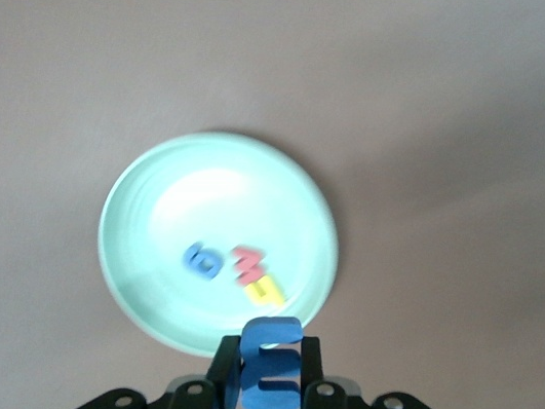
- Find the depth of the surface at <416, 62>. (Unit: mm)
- 304 millimeters
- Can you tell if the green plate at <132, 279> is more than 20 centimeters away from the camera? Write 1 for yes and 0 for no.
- 1
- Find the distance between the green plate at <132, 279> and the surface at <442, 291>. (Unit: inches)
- 11.0 inches
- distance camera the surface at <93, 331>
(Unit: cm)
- 39.4 centimeters
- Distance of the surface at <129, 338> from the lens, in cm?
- 39.3 centimeters
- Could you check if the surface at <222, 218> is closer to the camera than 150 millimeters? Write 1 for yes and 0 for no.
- 0
